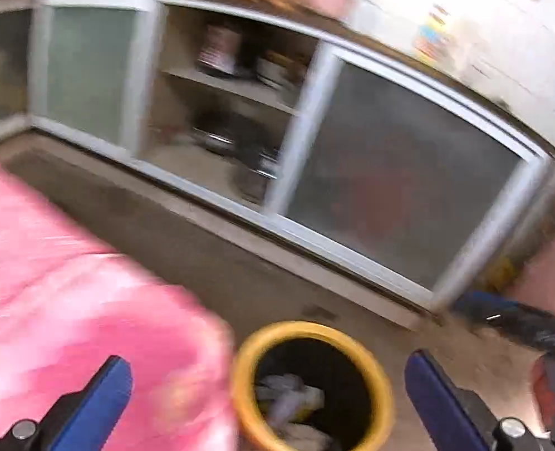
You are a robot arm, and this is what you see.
Depth estimate for pixel [397, 197], please.
86.8 cm.

depth of pixel [21, 411]
12.2 cm.

Compute the depth of pixel [237, 130] in camera coordinates.
137.0 cm.

Depth estimate for pixel [170, 76], please.
105.5 cm.

Please give distance of pixel [23, 32] from pixel [21, 411].
148.5 cm.

Which has the larger distance to the camera, pixel [523, 367] or pixel [443, 58]?
Pixel [523, 367].

